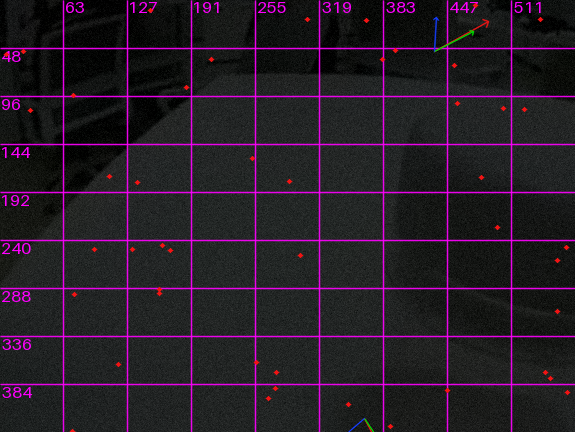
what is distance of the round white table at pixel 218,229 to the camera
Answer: The depth is 382 mm.
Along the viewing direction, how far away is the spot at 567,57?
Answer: About 2846 mm.
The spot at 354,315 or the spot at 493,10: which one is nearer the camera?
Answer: The spot at 354,315, it seems.
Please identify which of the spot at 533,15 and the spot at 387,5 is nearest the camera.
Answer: The spot at 387,5, by the look of it.
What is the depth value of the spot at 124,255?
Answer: It's 361 mm away.
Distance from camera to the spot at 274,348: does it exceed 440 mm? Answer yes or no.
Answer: no
